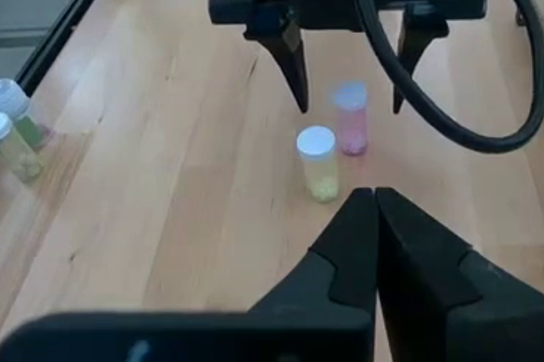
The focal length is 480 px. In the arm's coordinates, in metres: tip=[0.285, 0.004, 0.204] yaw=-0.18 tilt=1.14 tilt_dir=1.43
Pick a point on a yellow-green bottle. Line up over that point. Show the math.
Yellow-green bottle: pixel (318, 160)
Going straight down, the gripper lands: below the image
Gap right in the image ~ -0.031 m
Gap up in the image ~ 0.151 m
Image right, in the arm's axes = (cos(yaw), sin(yaw)) = (cos(-0.18), sin(-0.18)) = (0.984, -0.179)
Image up, in the arm's axes = (-sin(yaw), cos(yaw)) = (0.179, 0.984)
Move = gap right * image right + gap up * image up = -0.031 * (0.984, -0.179) + 0.151 * (0.179, 0.984) = (-0.003, 0.154) m
New position = tip + move = (0.285, 0.004) + (-0.003, 0.154) = (0.282, 0.158) m
Distance to move = sqrt((-0.003)**2 + 0.154**2) = 0.154 m
Already lined up (within 0.02 m)? 0.154 >= 0.02, so no
